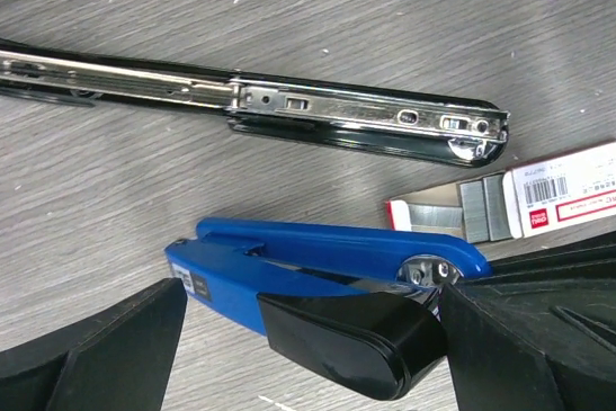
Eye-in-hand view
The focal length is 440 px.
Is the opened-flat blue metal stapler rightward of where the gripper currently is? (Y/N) Y
